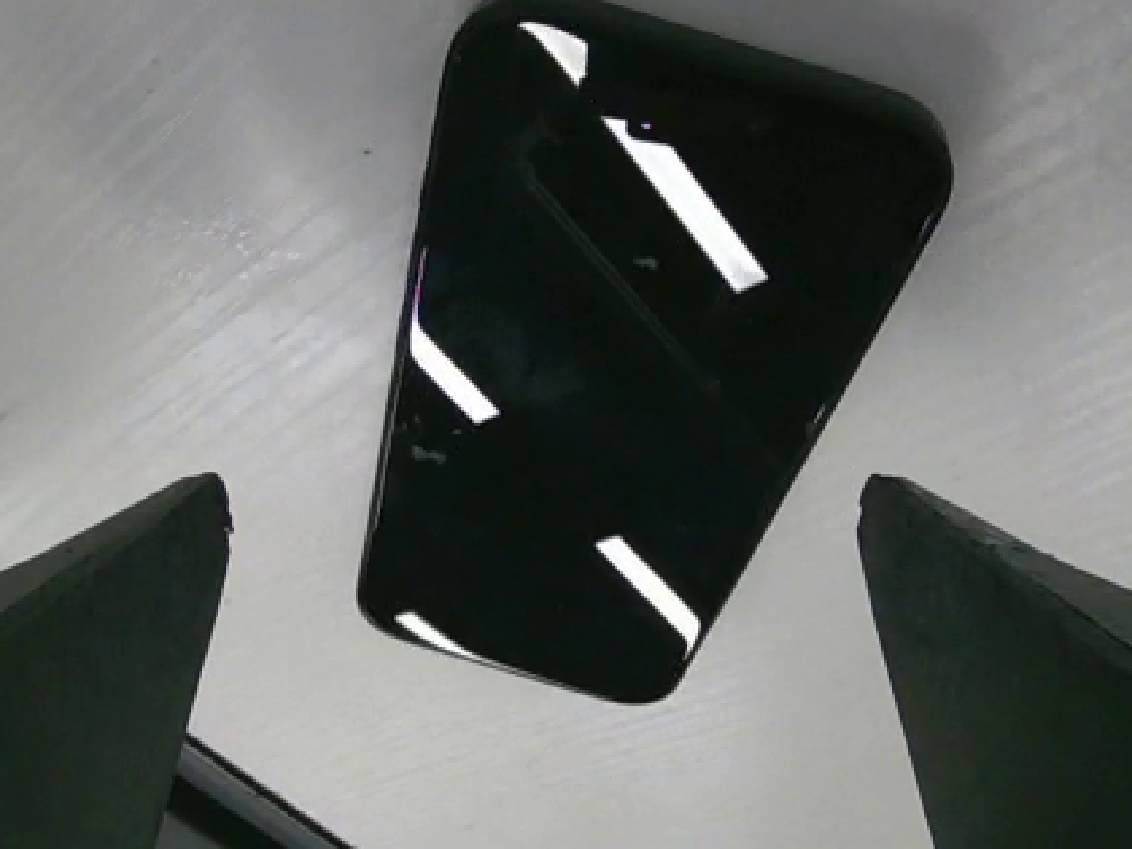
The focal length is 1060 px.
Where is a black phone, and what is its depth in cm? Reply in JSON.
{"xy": [675, 222], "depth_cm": 15.7}
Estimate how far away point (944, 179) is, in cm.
14.5
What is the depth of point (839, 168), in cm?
14.7
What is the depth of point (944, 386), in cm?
17.3
